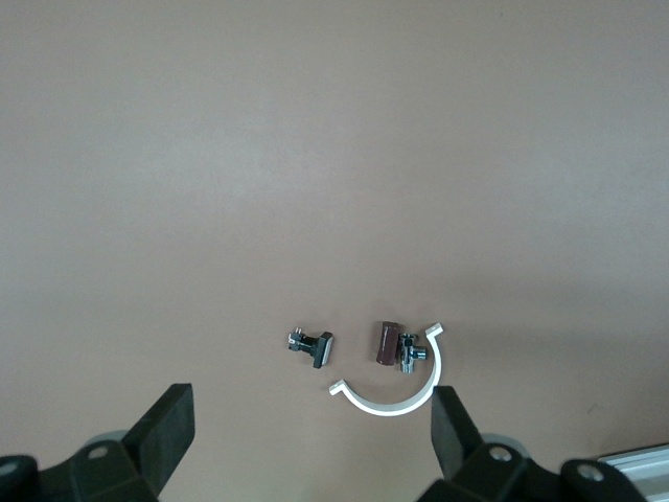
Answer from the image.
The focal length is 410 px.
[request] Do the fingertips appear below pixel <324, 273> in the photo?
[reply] Yes
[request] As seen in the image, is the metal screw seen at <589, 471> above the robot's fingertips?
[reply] No
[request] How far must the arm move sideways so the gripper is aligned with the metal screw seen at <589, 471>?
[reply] Right by 7.1 cm
